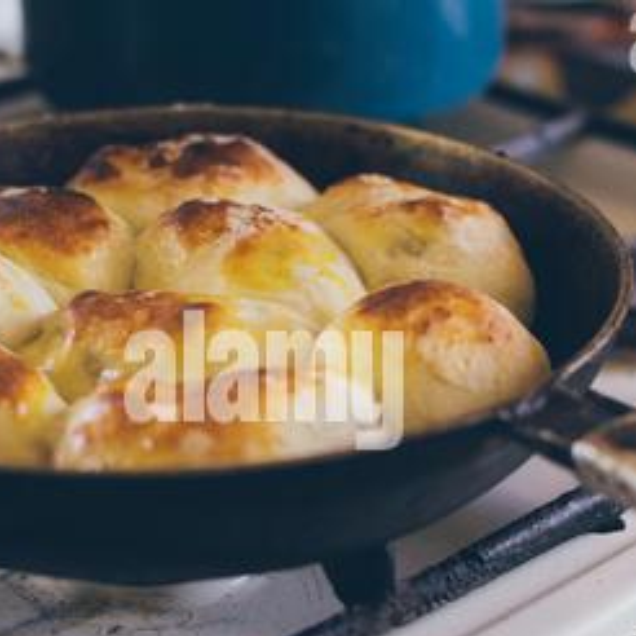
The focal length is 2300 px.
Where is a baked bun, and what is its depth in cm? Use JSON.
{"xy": [205, 435], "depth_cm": 60.5}
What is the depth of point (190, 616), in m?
0.664
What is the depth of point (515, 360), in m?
0.662
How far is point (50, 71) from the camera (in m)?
0.945
